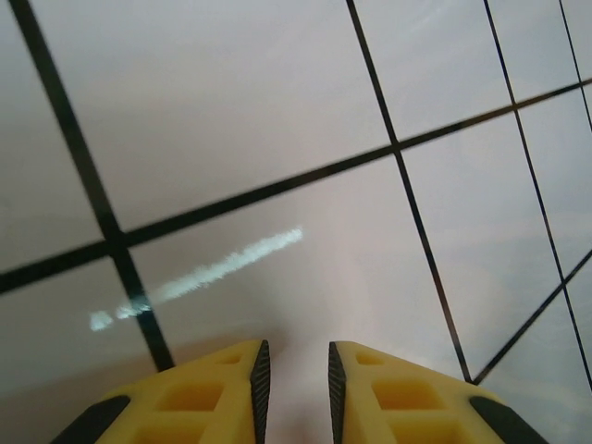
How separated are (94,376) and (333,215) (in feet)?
0.247

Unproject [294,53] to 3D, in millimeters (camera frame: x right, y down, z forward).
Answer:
(0, -53, 113)

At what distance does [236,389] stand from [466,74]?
0.549ft

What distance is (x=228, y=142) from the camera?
0.321 ft

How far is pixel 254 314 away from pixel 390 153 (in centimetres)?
7.7

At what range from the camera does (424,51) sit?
0.150 metres

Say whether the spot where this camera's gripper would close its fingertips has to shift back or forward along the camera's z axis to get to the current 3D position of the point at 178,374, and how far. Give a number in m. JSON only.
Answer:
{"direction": "back", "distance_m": 0.021}

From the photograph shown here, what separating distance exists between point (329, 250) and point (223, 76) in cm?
5.9

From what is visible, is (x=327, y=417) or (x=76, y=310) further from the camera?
(x=327, y=417)

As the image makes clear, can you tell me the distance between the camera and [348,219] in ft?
0.389

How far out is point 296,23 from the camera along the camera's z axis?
0.115 meters

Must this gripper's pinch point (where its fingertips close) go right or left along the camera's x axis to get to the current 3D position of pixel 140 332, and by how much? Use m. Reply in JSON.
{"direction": "left", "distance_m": 0.036}

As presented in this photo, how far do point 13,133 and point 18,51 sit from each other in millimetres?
17

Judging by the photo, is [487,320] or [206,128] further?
[487,320]

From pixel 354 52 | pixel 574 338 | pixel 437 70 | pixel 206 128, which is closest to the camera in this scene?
pixel 206 128

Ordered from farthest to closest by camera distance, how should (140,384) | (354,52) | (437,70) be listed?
(437,70) → (354,52) → (140,384)

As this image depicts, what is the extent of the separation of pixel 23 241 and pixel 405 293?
11.2 centimetres

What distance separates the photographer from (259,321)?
98mm

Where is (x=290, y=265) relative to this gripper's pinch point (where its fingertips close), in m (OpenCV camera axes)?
(-0.002, -0.023, 0.011)

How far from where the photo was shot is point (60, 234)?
0.075 meters

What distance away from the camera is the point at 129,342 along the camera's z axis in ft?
0.262

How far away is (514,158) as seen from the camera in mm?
184

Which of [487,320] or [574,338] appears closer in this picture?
[487,320]

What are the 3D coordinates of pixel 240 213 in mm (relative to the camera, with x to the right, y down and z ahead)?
(-14, -3, 98)

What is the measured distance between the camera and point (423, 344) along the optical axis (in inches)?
5.20

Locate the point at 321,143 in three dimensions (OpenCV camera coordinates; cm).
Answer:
(0.9, -2.5, 11.6)

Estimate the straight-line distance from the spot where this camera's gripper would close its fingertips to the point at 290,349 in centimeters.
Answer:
0.9
